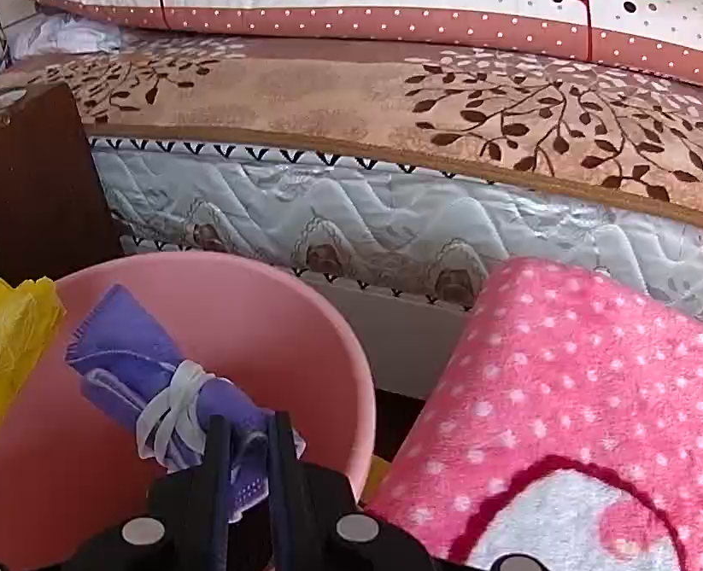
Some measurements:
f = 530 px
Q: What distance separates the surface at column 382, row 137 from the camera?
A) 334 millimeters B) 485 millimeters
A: B)
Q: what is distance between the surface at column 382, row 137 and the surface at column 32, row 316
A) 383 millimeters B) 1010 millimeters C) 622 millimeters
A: A)
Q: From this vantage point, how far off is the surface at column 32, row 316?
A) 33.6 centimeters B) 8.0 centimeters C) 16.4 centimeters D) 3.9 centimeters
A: C)
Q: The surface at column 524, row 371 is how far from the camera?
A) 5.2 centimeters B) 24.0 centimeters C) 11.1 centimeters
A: B)
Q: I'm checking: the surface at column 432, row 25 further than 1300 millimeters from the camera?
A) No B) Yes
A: A)
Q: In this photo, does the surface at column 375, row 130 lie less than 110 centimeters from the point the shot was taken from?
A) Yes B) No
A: A)
